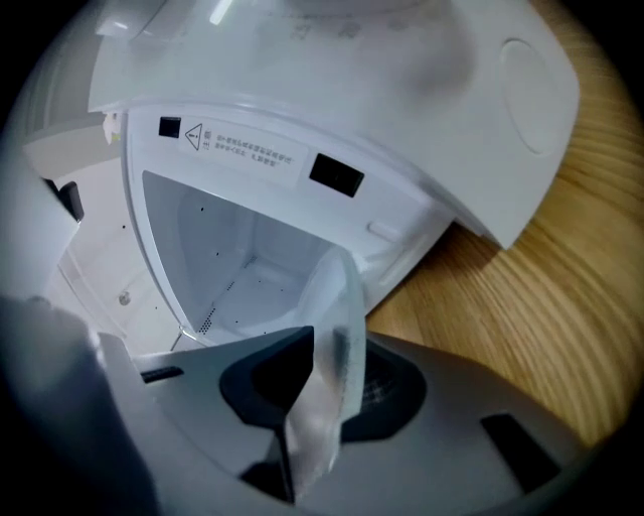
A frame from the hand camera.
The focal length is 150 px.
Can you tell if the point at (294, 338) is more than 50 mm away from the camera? yes
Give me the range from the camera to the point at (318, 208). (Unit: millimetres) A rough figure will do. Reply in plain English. About 68 mm.
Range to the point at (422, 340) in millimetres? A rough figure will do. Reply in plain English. About 76 mm from the camera.
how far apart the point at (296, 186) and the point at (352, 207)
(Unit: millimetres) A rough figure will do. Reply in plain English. Somewhere around 27 mm.
